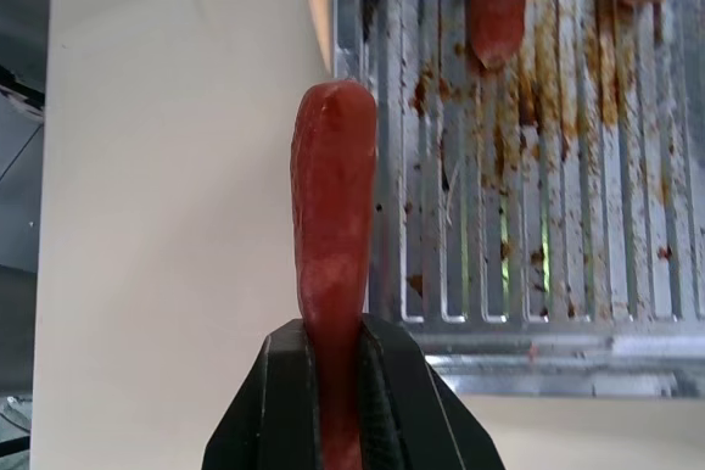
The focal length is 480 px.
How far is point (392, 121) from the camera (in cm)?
16.2
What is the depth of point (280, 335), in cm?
8.4
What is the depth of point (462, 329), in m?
0.157
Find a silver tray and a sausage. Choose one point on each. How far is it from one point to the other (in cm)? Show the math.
Silver tray: pixel (538, 244), depth ≈ 15.8 cm
Sausage: pixel (494, 21), depth ≈ 15.4 cm
Offset across the image ≈ 7.3 cm
Depth offset = 15.8 − 15.4 = 0.4 cm
Straight-line distance = √(offset across the image² + depth offset²) = √(7.3² + 0.4²) = 7.3 cm
